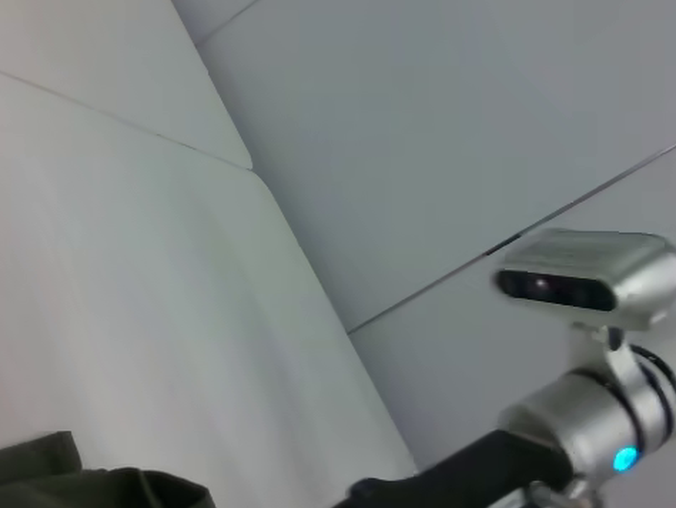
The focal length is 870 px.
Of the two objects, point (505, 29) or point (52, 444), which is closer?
point (52, 444)

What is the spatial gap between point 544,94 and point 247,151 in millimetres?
326

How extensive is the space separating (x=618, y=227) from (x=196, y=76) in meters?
0.46

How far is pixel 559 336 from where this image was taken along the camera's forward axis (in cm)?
86.6

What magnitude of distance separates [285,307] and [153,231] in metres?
0.20

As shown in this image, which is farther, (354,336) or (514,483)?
(354,336)

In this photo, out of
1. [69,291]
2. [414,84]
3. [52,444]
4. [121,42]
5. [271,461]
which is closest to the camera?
[52,444]

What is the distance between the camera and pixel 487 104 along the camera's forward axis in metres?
0.90

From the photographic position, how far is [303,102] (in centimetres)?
96.3

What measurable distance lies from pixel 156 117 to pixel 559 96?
1.305 ft

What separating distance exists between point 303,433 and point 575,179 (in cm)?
38.9

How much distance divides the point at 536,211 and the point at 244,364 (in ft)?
1.24

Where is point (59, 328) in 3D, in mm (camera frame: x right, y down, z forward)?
(-147, 40, 454)

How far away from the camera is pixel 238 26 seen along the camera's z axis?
992 millimetres

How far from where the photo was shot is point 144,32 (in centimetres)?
85.8

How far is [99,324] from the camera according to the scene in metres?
0.49

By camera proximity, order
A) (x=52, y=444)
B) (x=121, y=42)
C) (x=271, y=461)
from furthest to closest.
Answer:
1. (x=121, y=42)
2. (x=271, y=461)
3. (x=52, y=444)

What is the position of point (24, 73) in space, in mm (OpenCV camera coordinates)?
(-211, -122, 577)

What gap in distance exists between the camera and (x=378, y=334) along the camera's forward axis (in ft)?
3.03

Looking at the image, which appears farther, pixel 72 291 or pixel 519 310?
pixel 519 310

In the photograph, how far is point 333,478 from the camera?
2.200 feet

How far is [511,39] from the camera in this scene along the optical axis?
0.89 m

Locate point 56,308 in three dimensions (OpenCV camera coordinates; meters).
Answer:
(-0.151, 0.030, 0.461)
